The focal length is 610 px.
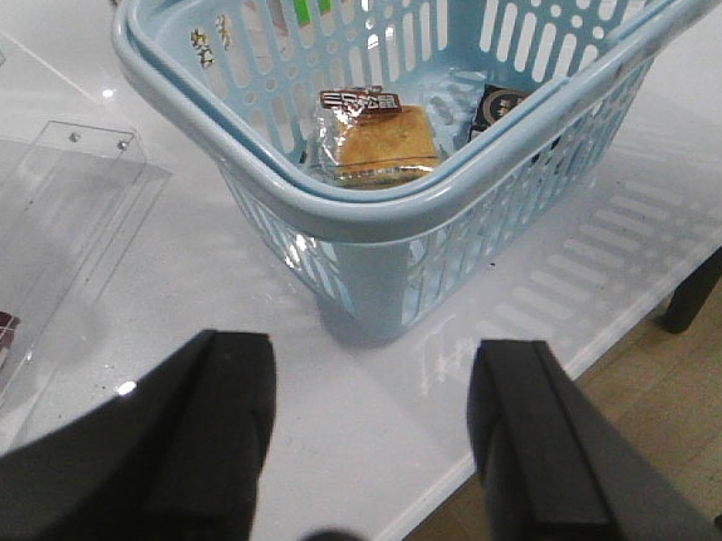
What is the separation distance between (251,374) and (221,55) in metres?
0.328

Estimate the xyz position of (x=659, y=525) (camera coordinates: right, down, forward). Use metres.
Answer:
(0.034, 0.029, 0.071)

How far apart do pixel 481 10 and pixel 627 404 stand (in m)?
0.943

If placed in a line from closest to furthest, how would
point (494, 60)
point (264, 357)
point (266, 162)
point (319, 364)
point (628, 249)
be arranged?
point (264, 357) < point (266, 162) < point (319, 364) < point (628, 249) < point (494, 60)

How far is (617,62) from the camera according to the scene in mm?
280

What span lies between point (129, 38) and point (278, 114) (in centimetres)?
14.7

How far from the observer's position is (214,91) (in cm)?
39.8

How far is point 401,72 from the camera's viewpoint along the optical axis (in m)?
0.513

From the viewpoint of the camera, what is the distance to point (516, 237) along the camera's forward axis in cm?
45.1

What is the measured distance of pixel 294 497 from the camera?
14.58 inches

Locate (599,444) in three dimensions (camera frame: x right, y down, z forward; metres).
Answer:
(0.032, 0.023, 0.084)

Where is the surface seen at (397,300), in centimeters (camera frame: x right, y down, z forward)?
(2.1, 1.7, 35.5)

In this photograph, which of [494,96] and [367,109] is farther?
[494,96]

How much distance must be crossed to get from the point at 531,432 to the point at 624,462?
0.48 inches

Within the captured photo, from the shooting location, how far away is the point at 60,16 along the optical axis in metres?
0.645

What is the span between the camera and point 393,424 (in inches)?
15.27

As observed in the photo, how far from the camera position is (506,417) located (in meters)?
0.090

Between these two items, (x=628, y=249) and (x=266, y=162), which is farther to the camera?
(x=628, y=249)

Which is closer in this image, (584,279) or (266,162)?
(266,162)

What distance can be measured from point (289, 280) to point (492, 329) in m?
0.148

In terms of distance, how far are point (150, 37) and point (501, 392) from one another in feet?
1.010

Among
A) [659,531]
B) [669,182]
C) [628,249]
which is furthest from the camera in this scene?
[669,182]

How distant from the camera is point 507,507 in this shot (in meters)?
0.087
